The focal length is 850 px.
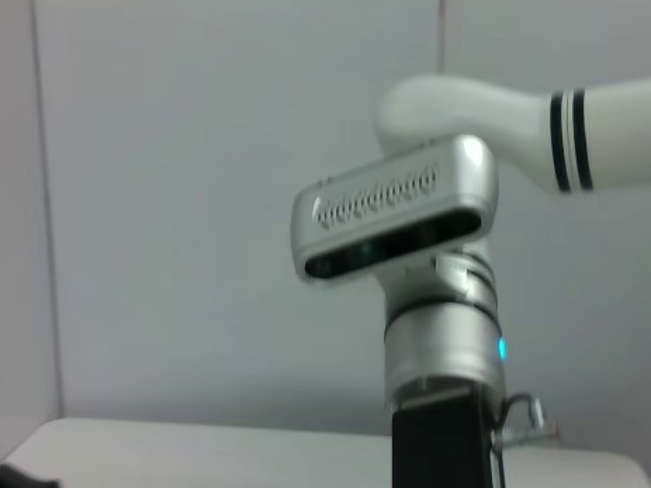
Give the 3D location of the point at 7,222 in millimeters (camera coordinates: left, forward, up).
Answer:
(301, 803, 20)

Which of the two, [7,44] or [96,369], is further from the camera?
[96,369]

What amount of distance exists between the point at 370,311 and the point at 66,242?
32.7 centimetres

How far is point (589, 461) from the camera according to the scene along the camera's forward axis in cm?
81.7

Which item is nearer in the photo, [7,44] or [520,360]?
[7,44]

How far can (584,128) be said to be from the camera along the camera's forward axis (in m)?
0.566

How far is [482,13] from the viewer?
2.735 ft

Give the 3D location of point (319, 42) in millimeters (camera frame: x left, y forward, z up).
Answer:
(6, 842, 196)

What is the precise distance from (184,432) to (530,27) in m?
0.522

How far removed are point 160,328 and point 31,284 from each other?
0.461ft

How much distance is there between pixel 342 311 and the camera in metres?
0.897

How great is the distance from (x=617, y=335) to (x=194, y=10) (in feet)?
1.748

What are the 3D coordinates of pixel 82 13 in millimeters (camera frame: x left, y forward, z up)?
(239, 841, 227)

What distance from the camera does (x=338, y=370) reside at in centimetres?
91.0

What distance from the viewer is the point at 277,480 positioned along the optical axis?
0.764 metres

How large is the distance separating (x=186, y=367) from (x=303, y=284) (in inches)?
6.21

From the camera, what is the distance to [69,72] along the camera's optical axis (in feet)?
2.797

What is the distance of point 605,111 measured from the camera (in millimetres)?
564

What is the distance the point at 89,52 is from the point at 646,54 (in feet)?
1.758

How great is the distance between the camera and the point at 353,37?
84.1 cm
